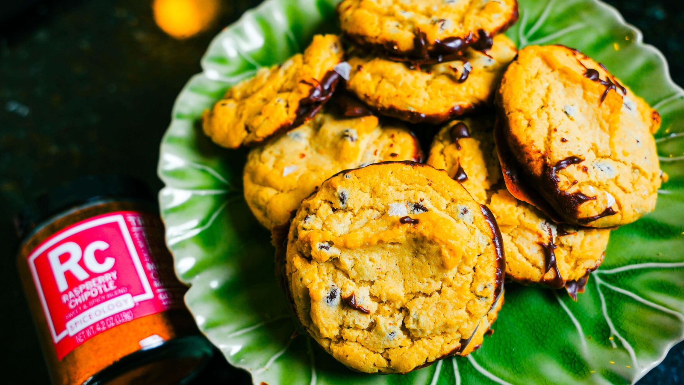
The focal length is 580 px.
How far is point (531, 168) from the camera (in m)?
0.192
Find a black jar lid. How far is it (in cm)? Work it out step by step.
Position in the image: (80, 197)
Endpoints: (16, 216), (142, 181)
Apparent span = sqrt((142 - 16)^2 + (216 - 181)^2) = 131 px
Actual span: about 5.2 cm
Distance from the camera = focal length * actual span / apparent span = 580 * 5.2 / 131 = 23.0 cm
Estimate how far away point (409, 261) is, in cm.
18.9
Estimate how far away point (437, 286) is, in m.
0.187
